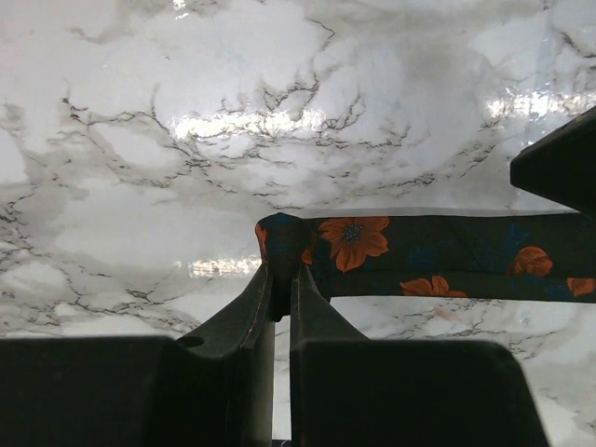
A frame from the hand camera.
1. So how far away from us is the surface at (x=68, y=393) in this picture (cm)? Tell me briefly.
About 3.1cm.
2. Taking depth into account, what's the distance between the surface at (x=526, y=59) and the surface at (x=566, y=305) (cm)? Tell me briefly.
About 14.2cm apart.
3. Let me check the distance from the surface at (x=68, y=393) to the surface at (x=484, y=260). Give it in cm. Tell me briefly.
~21.3cm
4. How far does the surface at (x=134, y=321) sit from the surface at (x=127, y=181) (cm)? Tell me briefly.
Somewhere around 9.0cm.
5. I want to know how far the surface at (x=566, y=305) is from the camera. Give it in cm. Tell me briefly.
Somewhere near 21.2cm.
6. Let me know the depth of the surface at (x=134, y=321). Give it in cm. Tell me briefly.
The surface at (x=134, y=321) sits about 23.4cm away.
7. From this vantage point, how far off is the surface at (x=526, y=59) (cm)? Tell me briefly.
I'd say 19.0cm.
